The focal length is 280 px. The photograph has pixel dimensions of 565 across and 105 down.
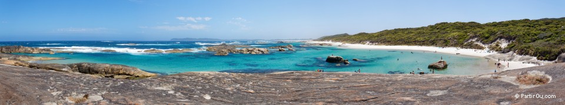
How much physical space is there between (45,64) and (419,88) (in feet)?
72.0

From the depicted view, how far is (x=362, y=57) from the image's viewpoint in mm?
67750

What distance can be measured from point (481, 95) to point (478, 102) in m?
1.28

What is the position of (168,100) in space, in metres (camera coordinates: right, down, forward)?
(-3.69, 1.56, 9.01)

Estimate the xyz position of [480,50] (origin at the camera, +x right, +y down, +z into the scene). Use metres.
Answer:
(54.63, -0.65, 77.06)

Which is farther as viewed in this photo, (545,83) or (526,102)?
(545,83)

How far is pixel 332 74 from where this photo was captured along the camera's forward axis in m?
16.7

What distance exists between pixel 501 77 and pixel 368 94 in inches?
202

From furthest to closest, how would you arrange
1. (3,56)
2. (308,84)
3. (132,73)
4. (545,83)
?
1. (3,56)
2. (132,73)
3. (308,84)
4. (545,83)

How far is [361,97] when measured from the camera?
9.68 metres

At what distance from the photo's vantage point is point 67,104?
7.76 m

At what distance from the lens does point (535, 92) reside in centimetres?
730

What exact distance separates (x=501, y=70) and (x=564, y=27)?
59120mm

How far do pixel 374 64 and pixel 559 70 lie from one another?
147ft

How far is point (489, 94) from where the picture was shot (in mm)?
8320

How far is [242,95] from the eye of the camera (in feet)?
36.0

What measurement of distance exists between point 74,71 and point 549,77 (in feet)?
98.7

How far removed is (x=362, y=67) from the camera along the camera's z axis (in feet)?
161

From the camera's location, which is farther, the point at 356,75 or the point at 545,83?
the point at 356,75

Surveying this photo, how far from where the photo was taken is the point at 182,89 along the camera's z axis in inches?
418

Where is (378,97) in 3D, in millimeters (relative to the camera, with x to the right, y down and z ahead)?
(3252, 1541, 9500)

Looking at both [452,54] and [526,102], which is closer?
[526,102]

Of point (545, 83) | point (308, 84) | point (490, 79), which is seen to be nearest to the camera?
point (545, 83)
